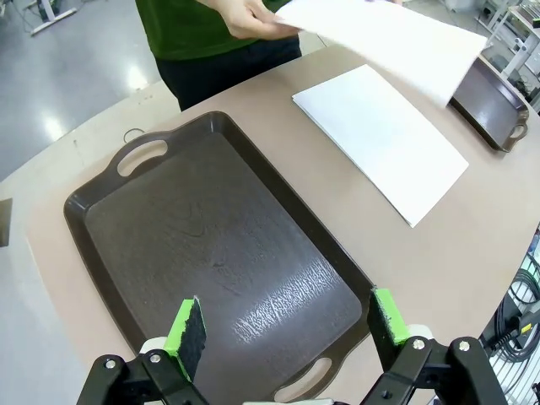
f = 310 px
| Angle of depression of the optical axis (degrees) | 65 |
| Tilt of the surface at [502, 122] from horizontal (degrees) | 0 |
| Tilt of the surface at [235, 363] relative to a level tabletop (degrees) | 0 |
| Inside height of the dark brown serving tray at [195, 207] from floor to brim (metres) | 0.020 |
